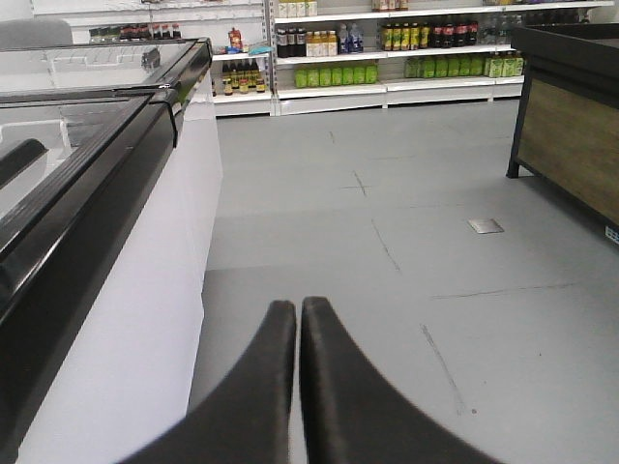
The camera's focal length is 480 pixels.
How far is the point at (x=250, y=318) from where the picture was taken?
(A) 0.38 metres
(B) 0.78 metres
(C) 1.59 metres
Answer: C
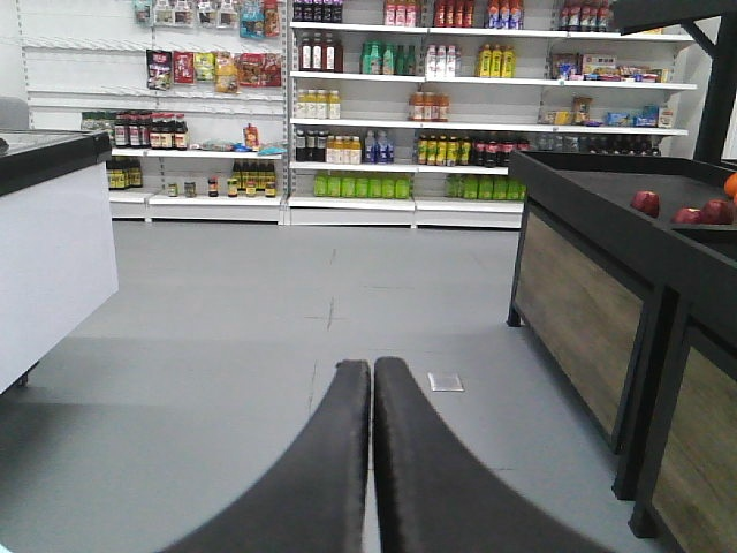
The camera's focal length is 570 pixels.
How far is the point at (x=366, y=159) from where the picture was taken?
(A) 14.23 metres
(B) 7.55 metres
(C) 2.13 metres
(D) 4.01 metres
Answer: D
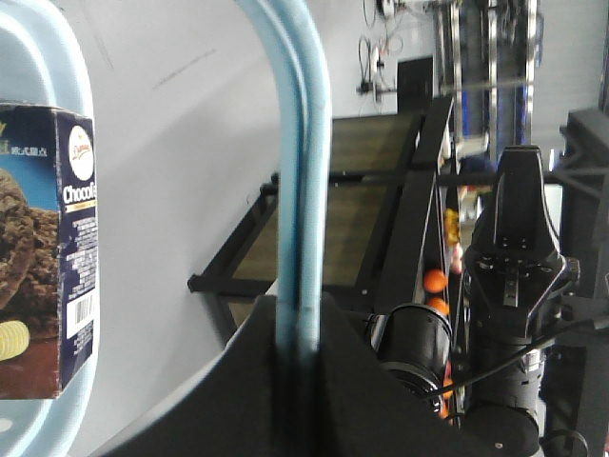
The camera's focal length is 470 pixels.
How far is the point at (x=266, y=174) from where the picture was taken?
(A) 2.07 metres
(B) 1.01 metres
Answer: A
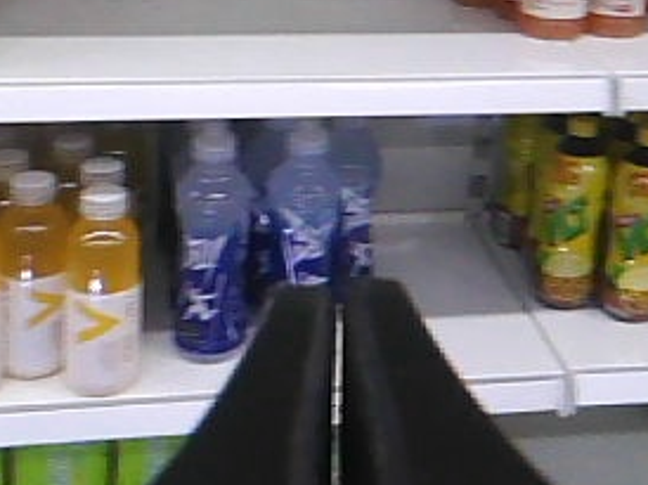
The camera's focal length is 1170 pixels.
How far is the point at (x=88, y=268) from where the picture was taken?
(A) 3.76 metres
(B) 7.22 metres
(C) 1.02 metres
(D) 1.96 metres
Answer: C
